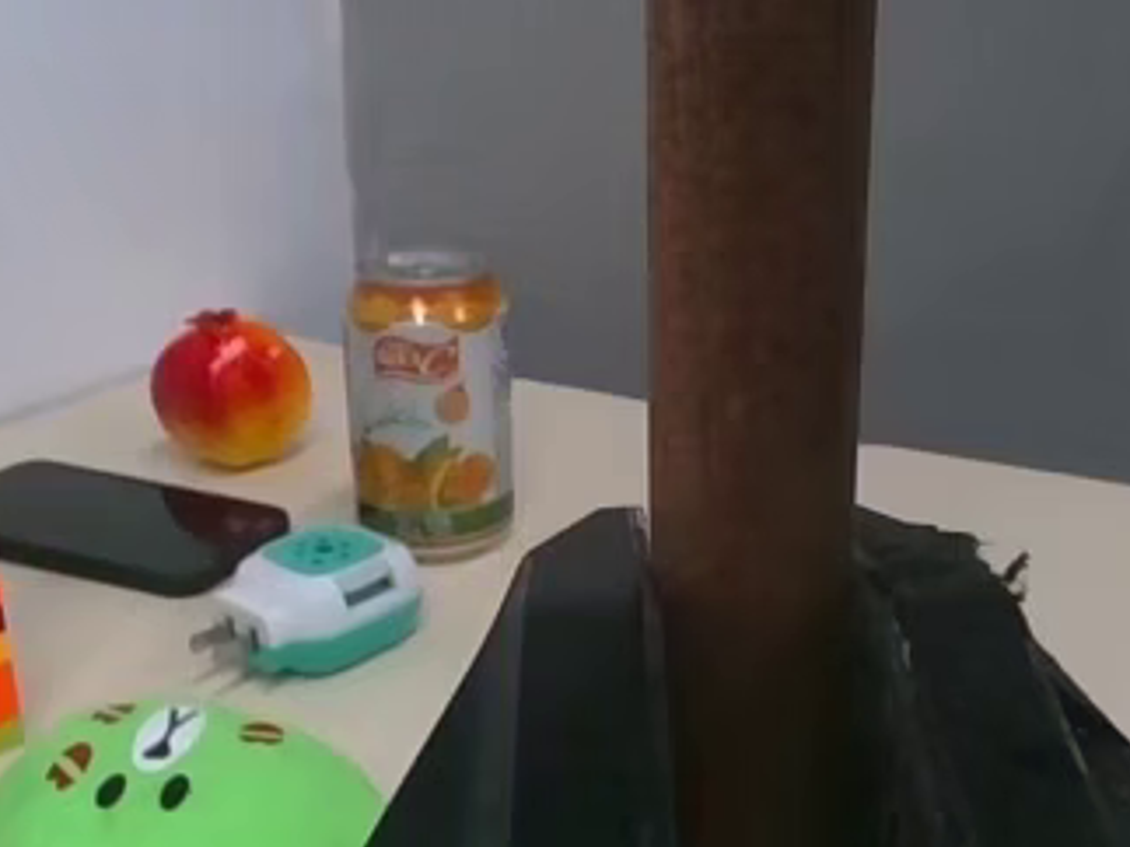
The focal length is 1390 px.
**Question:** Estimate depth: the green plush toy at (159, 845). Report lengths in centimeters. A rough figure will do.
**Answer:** ~31 centimeters.

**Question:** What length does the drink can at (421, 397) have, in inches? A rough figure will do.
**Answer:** ~5 inches.

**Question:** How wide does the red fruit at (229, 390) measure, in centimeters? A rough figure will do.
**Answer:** ~8 centimeters.

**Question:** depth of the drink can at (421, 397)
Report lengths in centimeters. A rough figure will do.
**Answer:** ~53 centimeters.

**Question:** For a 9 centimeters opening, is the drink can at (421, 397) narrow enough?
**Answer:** Yep.

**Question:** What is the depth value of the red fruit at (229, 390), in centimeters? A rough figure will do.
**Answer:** ~63 centimeters.

